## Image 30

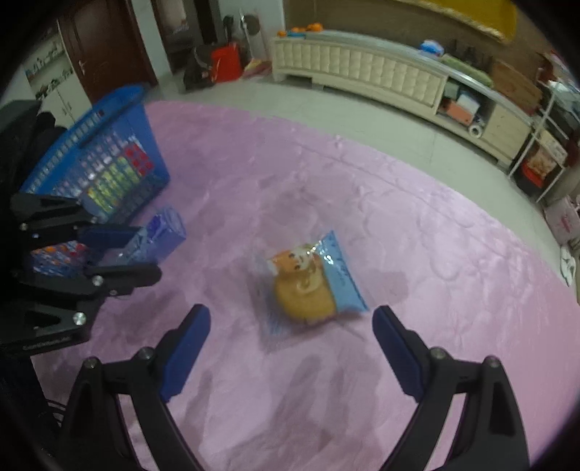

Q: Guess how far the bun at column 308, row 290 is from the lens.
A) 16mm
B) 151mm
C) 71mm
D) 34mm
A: B) 151mm
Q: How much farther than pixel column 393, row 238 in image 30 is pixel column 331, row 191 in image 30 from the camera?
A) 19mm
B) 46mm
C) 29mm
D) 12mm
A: C) 29mm
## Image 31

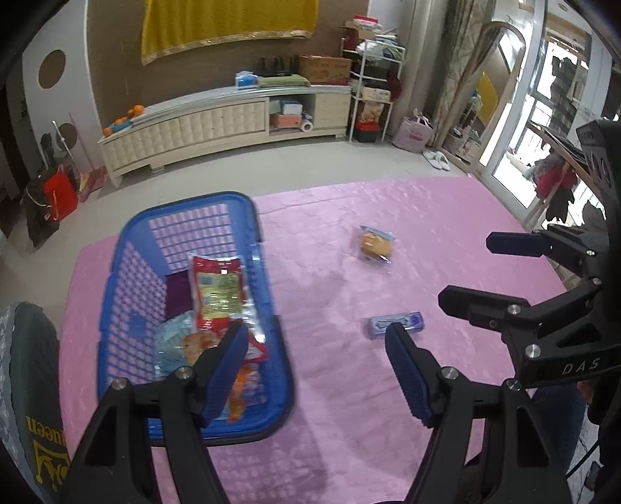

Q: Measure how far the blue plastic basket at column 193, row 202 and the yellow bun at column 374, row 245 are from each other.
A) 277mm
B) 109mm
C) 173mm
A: A) 277mm
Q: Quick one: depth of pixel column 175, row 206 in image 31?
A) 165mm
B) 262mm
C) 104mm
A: B) 262mm
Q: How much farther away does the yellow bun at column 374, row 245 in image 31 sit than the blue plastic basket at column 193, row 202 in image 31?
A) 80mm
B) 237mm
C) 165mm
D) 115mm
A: D) 115mm
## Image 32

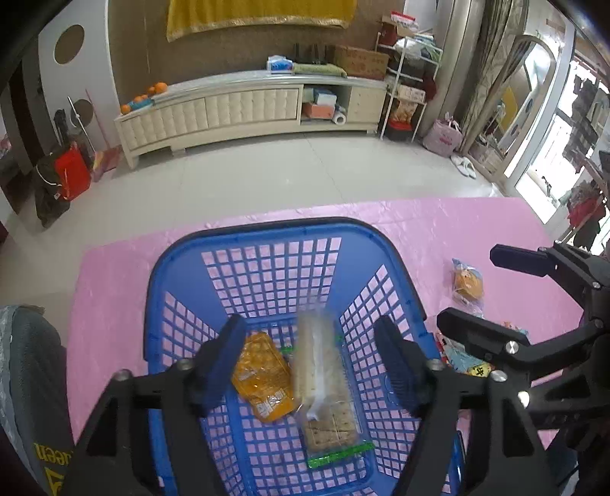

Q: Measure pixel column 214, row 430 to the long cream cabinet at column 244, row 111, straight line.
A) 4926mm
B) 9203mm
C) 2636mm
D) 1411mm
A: D) 1411mm
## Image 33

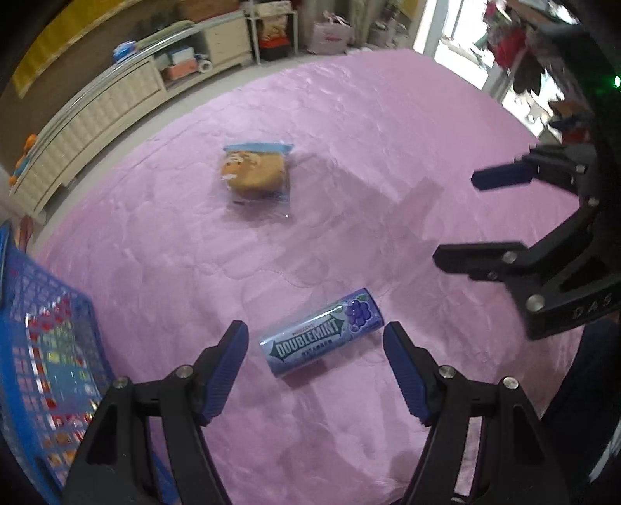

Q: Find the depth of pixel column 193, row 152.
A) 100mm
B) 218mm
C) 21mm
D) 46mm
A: B) 218mm
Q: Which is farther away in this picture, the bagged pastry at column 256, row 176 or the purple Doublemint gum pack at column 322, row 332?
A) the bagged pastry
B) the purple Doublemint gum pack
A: A) the bagged pastry
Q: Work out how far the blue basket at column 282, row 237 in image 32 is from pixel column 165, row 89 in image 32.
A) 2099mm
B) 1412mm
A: B) 1412mm
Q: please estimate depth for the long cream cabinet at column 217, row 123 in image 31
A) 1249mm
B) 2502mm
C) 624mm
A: A) 1249mm
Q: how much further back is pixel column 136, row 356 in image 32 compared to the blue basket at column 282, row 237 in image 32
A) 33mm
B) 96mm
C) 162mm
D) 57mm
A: A) 33mm
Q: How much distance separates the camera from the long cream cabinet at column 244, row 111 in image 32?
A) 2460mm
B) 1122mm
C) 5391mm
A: B) 1122mm
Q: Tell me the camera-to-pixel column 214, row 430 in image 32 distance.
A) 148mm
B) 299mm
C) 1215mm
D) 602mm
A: A) 148mm
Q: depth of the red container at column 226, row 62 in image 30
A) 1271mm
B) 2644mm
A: A) 1271mm
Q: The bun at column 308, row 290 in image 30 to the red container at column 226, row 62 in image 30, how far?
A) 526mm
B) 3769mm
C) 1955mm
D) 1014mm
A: C) 1955mm
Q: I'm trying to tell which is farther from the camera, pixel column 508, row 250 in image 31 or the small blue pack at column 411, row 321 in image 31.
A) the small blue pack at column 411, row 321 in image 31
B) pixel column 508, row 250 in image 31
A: A) the small blue pack at column 411, row 321 in image 31
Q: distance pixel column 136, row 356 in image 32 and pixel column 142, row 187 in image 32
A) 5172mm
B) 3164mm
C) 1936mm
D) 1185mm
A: D) 1185mm
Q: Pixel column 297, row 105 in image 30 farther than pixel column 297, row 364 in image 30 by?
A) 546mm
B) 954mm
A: B) 954mm
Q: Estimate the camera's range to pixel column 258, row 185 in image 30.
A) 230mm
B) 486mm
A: A) 230mm
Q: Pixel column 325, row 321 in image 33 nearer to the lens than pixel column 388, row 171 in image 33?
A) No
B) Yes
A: B) Yes
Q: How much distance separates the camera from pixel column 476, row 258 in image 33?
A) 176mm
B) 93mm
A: B) 93mm
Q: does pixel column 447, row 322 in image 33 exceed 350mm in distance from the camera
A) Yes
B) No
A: B) No
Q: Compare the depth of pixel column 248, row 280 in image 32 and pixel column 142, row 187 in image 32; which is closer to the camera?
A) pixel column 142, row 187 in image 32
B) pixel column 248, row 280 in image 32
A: B) pixel column 248, row 280 in image 32
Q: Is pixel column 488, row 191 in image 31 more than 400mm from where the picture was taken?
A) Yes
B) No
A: A) Yes
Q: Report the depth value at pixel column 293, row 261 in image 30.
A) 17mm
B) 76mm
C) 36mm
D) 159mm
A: D) 159mm
